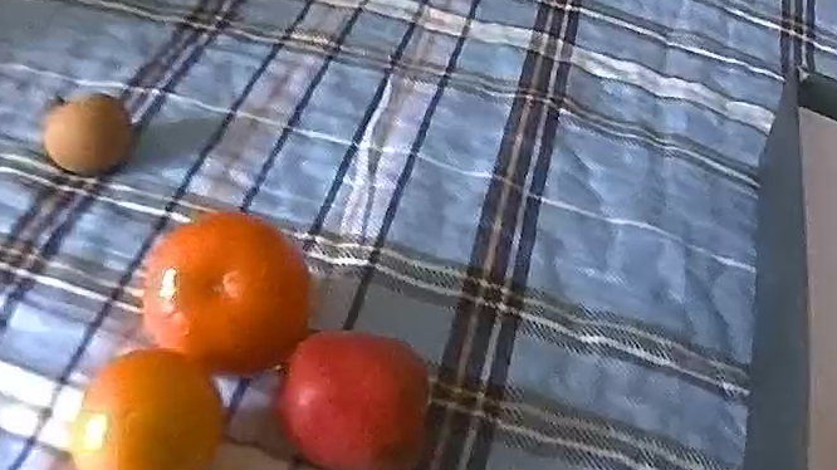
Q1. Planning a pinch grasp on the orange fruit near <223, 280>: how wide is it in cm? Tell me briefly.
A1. Close to 3.9 cm.

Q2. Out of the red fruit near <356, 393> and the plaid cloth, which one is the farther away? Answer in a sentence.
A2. My answer is the plaid cloth.

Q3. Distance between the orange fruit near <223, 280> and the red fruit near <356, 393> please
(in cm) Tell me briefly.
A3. Somewhere around 4.1 cm.

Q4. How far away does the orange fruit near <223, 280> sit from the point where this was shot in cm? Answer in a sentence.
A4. It's about 20.7 cm away.

